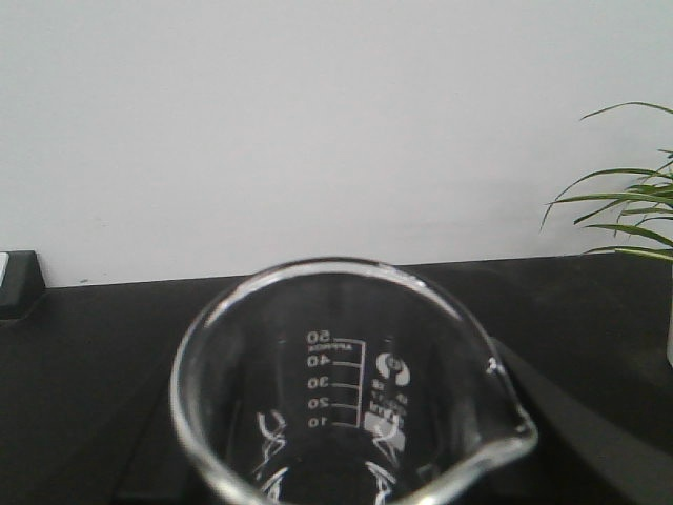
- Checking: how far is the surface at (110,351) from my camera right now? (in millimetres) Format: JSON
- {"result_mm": 665}
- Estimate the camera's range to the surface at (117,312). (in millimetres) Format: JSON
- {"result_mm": 753}
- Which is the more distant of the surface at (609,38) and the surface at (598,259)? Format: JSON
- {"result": "surface at (598,259)"}
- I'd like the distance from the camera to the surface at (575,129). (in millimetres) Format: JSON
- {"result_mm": 815}
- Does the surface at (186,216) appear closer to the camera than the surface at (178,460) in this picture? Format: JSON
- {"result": false}
